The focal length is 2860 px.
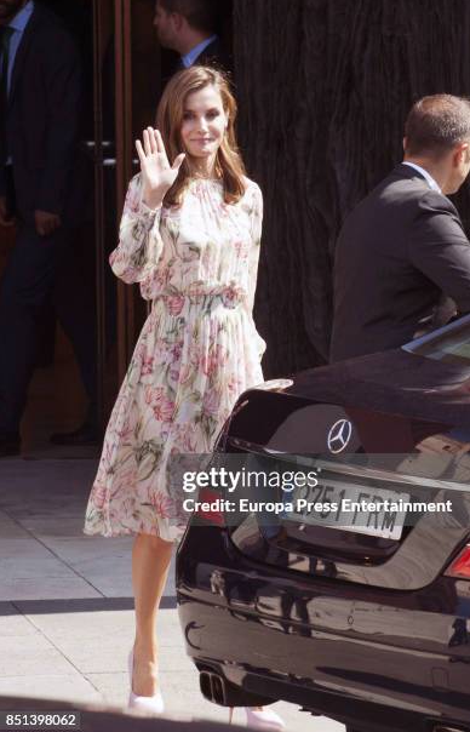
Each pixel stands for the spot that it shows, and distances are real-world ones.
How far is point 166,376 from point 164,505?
0.39 meters

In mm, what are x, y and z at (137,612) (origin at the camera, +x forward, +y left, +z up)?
(7932, 271, -684)

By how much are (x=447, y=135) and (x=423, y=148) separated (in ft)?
0.30

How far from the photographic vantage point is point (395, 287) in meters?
7.74

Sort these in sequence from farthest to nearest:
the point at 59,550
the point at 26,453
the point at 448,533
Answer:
the point at 26,453 > the point at 59,550 > the point at 448,533

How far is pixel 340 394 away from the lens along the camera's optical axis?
6.14 metres

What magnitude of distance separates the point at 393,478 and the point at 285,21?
821cm

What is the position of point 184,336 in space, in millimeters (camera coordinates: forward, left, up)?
(7999, 141, 83)

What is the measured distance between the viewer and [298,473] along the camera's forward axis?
6.06 m

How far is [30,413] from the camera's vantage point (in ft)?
60.0

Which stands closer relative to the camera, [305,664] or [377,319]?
[305,664]

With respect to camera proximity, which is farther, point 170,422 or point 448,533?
point 170,422

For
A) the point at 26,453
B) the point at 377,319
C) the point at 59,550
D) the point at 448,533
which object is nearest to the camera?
the point at 448,533

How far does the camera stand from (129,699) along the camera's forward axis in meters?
7.77

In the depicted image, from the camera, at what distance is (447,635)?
211 inches

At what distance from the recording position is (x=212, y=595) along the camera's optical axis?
620cm

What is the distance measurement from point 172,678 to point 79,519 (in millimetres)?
4562

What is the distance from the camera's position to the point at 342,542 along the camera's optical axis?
5878 mm

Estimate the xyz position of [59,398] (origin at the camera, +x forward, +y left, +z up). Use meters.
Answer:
(19.21, 1.18, -0.22)

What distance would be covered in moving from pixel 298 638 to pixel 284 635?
0.06 metres

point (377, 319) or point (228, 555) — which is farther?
point (377, 319)

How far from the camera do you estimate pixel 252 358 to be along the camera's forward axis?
8.11 m

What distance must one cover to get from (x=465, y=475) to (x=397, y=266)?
7.34 ft
